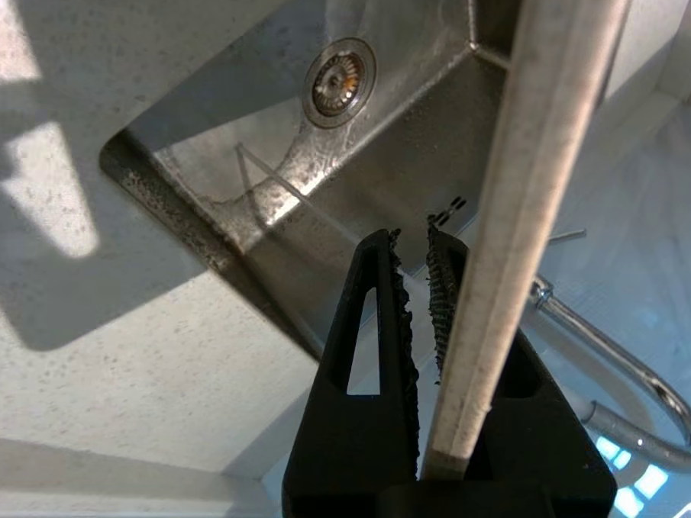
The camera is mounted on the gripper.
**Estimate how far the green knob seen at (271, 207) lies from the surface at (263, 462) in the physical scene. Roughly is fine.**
Not visible.

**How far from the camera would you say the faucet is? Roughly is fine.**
52 centimeters.

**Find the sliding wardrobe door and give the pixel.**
Not visible.

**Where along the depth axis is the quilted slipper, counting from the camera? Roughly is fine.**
No quilted slipper visible.

